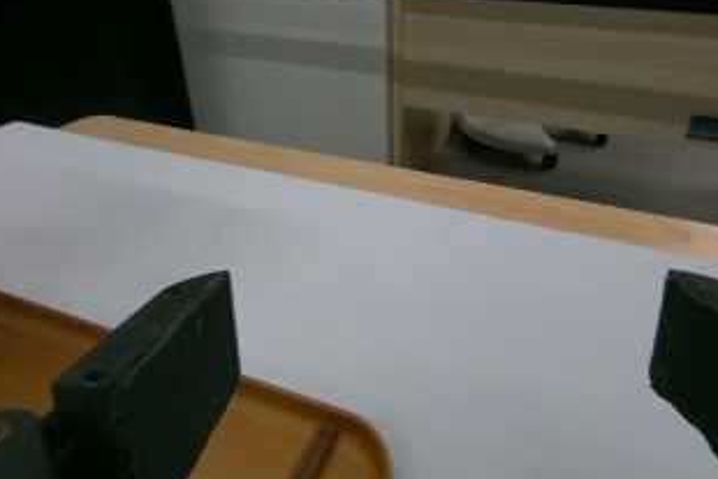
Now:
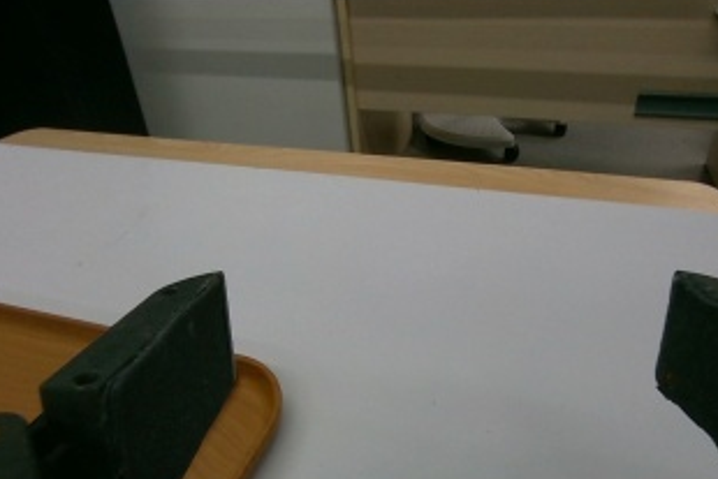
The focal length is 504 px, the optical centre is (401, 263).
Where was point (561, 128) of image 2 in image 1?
[602, 137]
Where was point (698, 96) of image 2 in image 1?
out of view
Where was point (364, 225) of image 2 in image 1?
[447, 263]
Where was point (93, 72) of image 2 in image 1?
[144, 51]
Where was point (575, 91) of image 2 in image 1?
[627, 106]
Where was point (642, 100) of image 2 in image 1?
[697, 121]
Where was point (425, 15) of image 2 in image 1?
[480, 16]
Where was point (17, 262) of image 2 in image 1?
[100, 273]
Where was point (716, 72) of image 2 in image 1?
out of view
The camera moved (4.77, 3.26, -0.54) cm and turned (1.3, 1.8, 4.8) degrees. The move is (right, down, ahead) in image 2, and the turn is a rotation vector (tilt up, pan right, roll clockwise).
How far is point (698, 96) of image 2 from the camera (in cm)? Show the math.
Match in image 1: out of view, so can't triangulate
Depth by eye ≈ 118.9 cm
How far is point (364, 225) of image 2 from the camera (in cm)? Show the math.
Match in image 1: (447, 263)
Lens distortion: small
Corrected for the turn = (447, 263) rotated by (-1.3, -1.8, -4.8) degrees = (431, 271)
Disparity in x = 431 − 364 = 67 px
Pixels from centre = 431 − 401 = 30 px
Depth = (focal length × move right − pixels from centre × move ahead) ÷ disparity = (504 × 4.77 − 30 × (-0.54)) ÷ 67 = (2404.08 − (-16.2)) ÷ 67 = 2420.28 ÷ 67 = 36.1 cm
